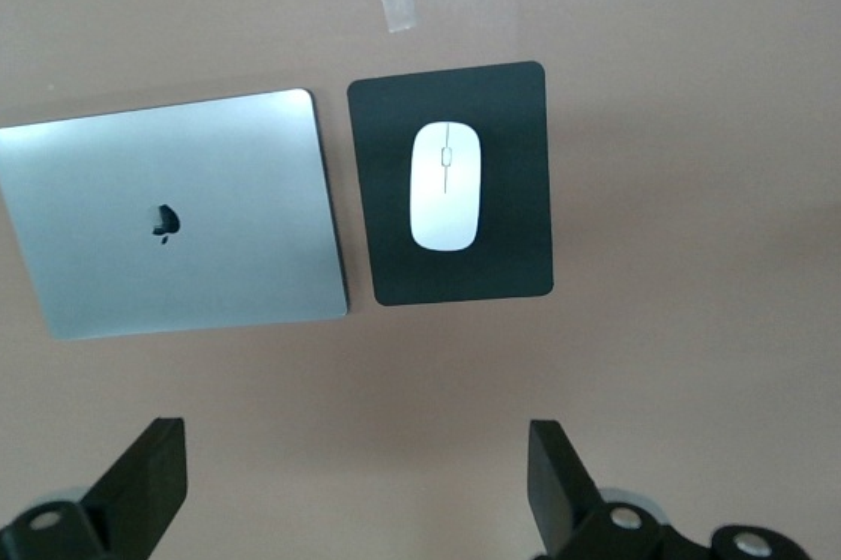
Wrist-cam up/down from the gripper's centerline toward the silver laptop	Up.
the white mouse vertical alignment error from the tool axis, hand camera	Up: 80 millimeters.
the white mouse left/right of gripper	Right.
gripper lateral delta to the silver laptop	Left: 181 millimeters.
